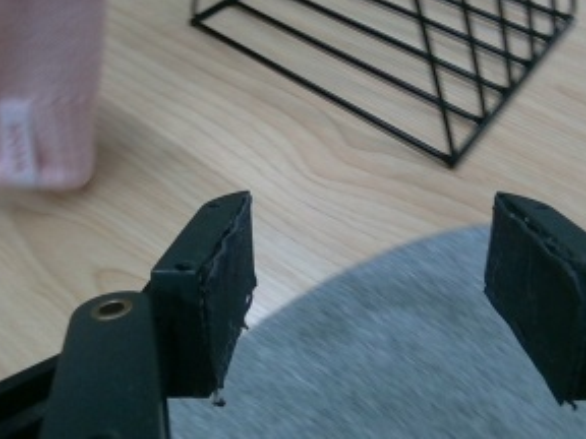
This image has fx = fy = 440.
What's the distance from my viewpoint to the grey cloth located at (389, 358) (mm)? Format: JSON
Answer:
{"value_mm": 158}
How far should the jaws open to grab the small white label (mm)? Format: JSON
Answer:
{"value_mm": 14}
